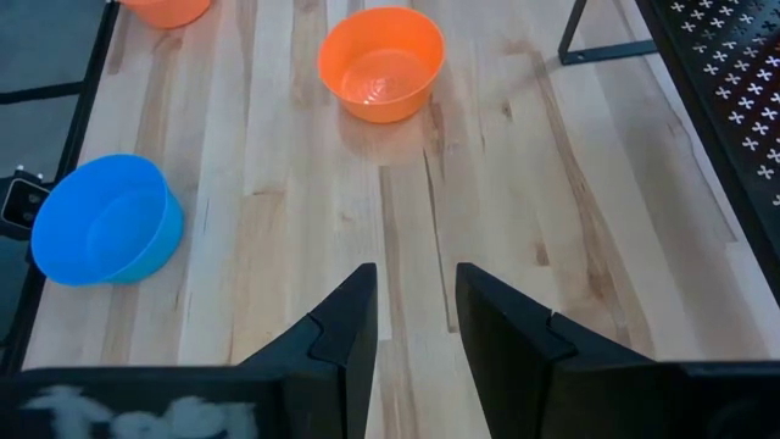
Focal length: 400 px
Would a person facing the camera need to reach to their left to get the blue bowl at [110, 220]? No
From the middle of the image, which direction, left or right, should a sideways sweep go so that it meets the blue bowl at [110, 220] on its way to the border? Left
